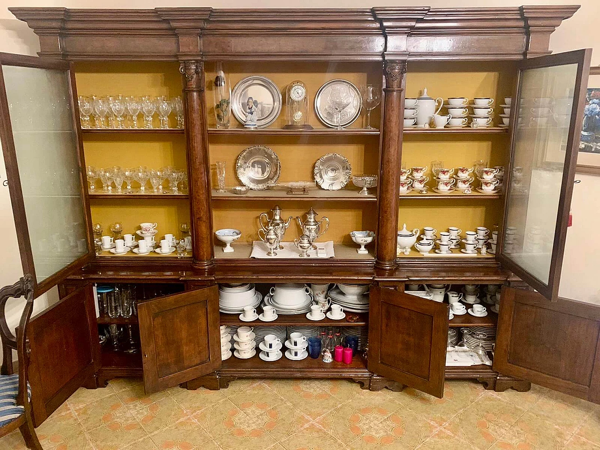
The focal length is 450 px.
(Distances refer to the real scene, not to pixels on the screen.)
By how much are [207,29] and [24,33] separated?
128cm

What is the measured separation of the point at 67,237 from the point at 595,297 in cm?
348

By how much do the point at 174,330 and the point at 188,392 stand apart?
529 mm

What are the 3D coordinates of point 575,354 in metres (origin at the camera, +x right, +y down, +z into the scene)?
(1.60, 0.75, 2.64)

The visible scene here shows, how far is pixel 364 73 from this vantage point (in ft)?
10.0

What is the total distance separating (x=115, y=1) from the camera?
2984mm

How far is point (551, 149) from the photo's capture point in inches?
99.9

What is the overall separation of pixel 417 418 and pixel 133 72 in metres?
2.86

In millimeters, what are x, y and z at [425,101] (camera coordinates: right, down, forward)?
(806, -794, 2924)

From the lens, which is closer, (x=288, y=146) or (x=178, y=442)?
(x=178, y=442)

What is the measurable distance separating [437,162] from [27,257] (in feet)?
8.39

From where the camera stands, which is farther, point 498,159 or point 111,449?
point 498,159

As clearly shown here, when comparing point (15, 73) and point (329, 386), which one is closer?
point (15, 73)

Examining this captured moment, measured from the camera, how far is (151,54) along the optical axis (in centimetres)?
272

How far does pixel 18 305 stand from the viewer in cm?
316

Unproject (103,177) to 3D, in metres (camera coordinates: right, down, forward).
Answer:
(-1.33, -0.32, 3.06)

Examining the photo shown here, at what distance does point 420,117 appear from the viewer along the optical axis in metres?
2.97

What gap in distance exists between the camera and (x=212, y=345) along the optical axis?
116 inches

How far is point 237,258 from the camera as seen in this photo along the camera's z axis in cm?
305

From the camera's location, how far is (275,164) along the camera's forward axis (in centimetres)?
321

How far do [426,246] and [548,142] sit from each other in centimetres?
98
